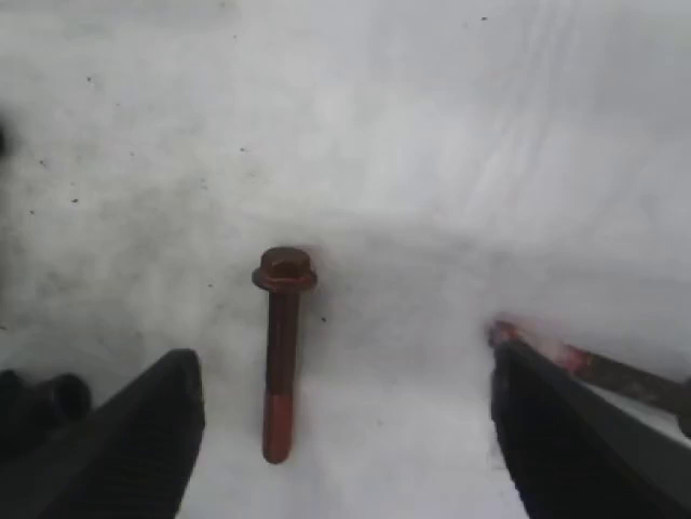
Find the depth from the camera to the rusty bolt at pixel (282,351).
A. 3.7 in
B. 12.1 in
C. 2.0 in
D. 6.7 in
D
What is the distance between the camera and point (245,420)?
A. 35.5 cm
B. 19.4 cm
B
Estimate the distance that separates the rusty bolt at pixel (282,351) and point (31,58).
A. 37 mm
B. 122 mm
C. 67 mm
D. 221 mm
B
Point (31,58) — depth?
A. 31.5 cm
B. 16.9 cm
B
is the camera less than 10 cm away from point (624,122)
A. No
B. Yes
A
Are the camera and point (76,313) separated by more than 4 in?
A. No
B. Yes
B
